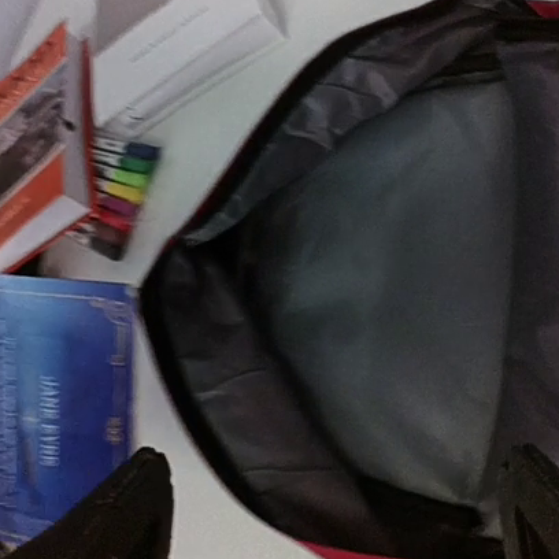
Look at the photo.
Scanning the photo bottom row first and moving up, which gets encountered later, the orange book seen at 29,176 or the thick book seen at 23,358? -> The orange book
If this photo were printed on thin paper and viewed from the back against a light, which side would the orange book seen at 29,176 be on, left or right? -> Right
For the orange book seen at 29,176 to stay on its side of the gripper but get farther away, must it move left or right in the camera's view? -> Left
